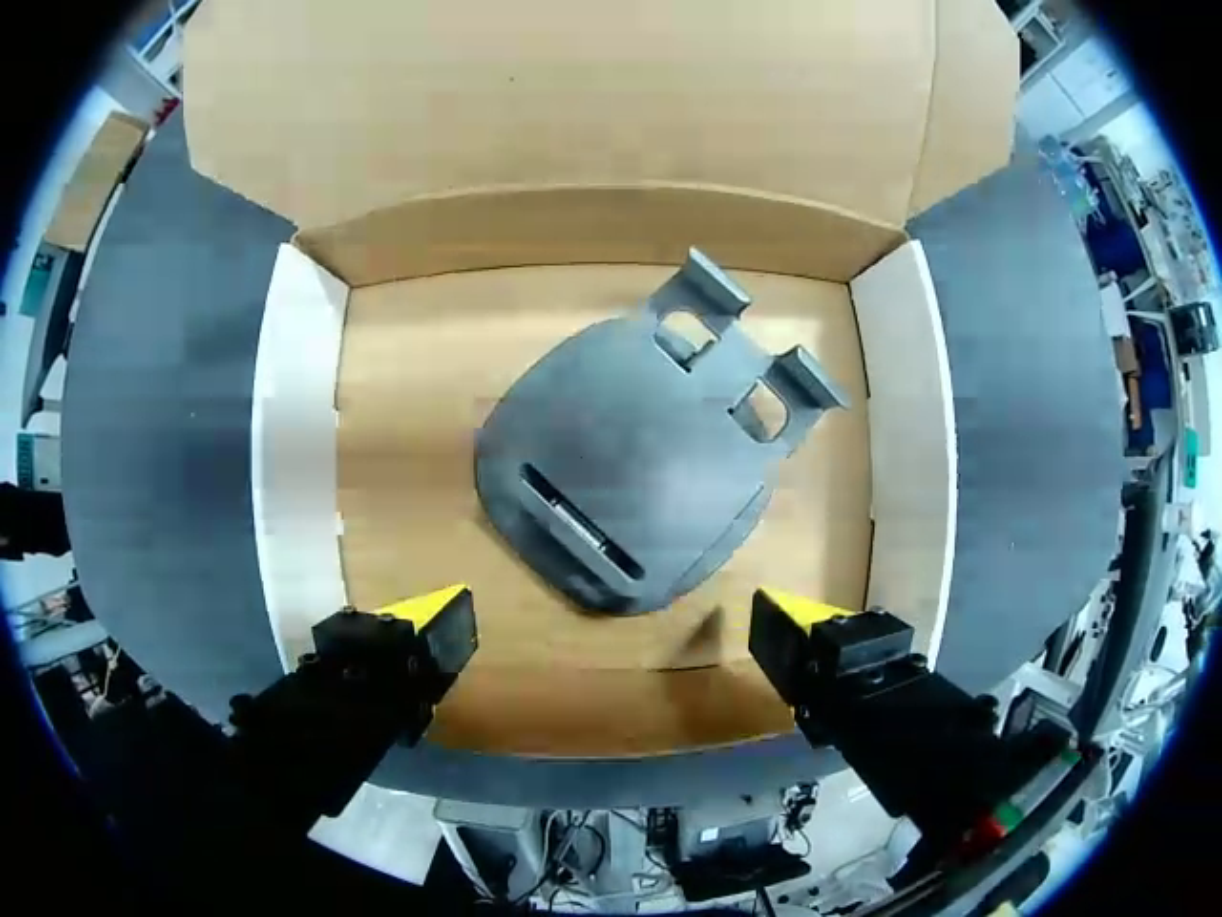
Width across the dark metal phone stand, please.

I'd put it at 8.2 cm.

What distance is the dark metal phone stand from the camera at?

Approximately 9.7 cm.

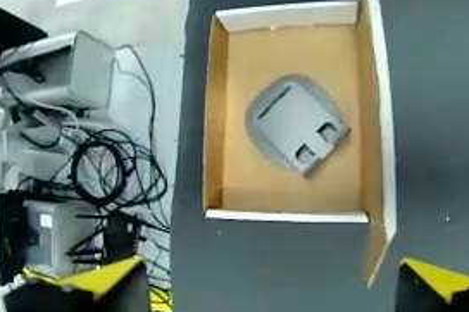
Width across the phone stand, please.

I'd put it at 8.8 cm.

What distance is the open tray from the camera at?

Approximately 34.4 cm.

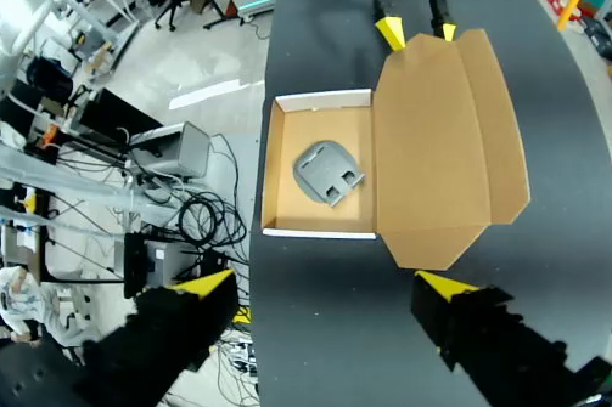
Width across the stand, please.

I'd put it at 8.3 cm.

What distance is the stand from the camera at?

Approximately 34.2 cm.

